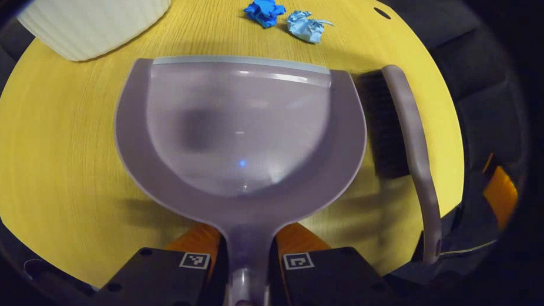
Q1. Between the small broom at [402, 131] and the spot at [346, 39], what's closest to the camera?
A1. The closer one is the small broom at [402, 131].

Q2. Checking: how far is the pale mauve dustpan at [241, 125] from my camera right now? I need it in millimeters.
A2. Roughly 153 millimeters.

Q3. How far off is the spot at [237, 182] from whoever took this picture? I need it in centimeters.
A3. About 14.6 centimeters from the camera.

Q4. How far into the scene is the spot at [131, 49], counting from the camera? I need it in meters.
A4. 0.136 meters, roughly.

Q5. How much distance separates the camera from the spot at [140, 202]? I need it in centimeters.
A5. 13.2 centimeters.

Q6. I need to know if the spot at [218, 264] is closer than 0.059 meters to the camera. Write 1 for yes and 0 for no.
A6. 0

